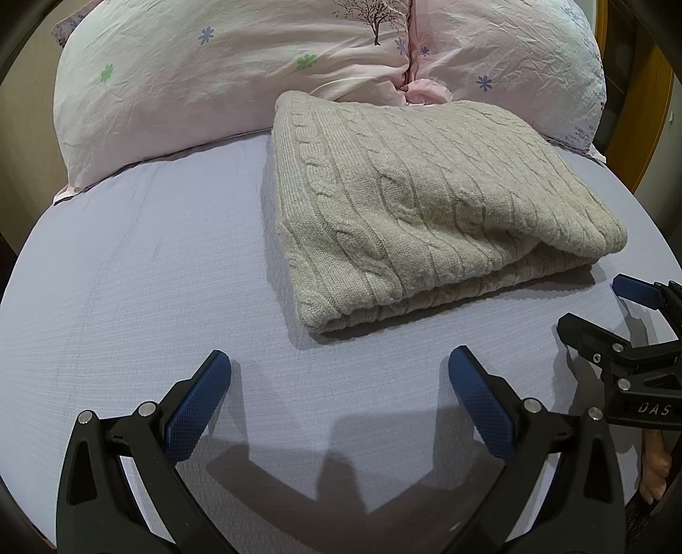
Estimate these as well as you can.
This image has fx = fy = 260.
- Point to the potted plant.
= no potted plant in this image
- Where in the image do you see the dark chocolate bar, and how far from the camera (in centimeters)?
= not in the image
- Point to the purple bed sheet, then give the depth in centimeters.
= (149, 277), 15 centimeters
